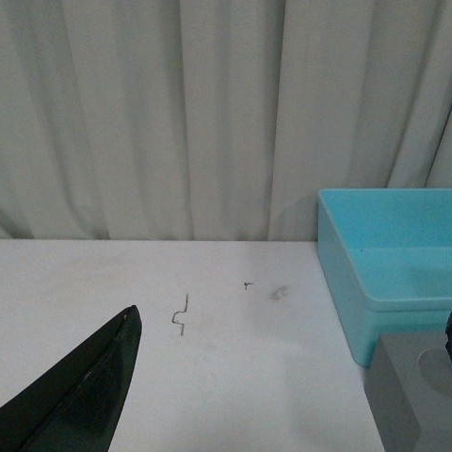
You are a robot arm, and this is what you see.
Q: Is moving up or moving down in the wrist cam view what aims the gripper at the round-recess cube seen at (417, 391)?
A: Should be down.
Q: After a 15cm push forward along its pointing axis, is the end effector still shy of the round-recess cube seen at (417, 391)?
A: No.
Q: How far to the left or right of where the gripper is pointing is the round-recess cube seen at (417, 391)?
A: Probably 11.5cm to the right.
